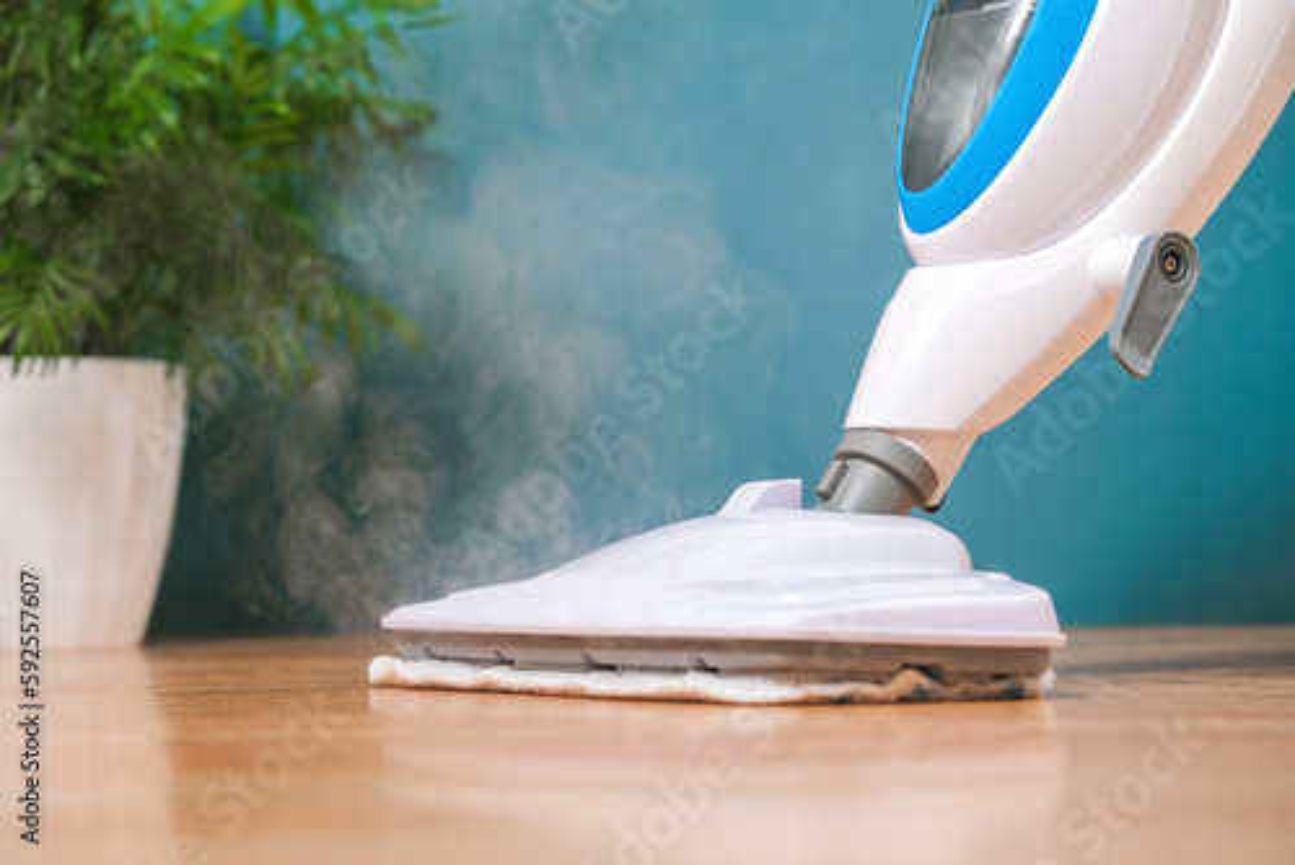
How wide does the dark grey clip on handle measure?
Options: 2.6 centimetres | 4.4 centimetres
2.6 centimetres
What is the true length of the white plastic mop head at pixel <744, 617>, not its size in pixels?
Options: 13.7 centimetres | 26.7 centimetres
26.7 centimetres
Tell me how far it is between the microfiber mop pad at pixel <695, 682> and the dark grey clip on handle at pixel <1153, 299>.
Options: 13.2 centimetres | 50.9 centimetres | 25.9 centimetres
25.9 centimetres
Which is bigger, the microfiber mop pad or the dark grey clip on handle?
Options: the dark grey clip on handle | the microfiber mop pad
the microfiber mop pad
